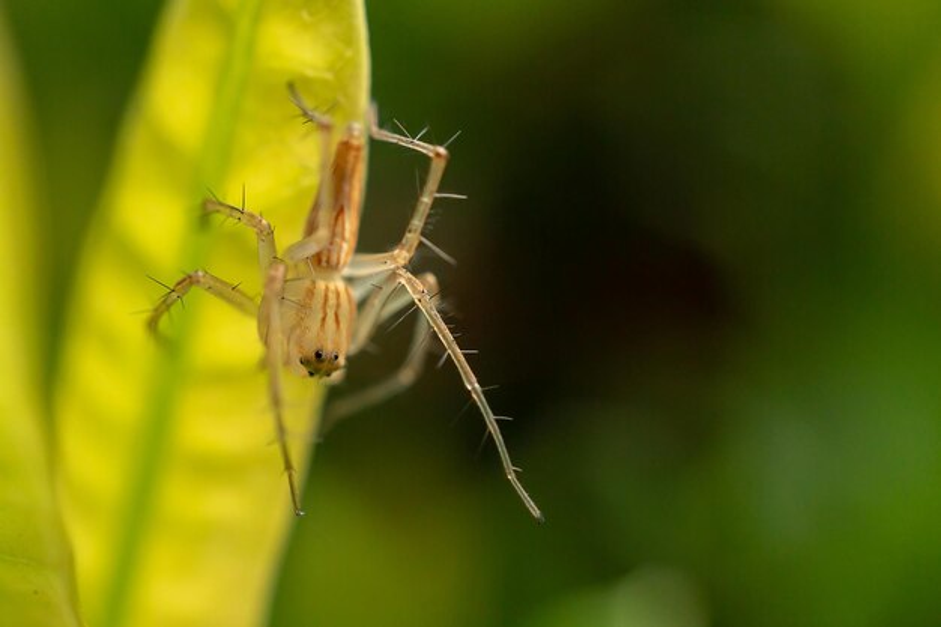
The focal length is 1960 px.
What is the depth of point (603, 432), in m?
0.072
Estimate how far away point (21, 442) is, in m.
0.044
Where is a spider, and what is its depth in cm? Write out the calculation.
Position in the image: (340, 286)
Edges: (289, 84), (541, 520)
Apparent size = sqrt((541 - 289)^2 + (520 - 84)^2) = 504 px
Physical size ≈ 1.5 cm
Distance from the camera = focal length * physical size / apparent size = 1960 * 1.5 / 504 = 5.8 cm
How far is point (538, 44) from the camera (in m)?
0.075
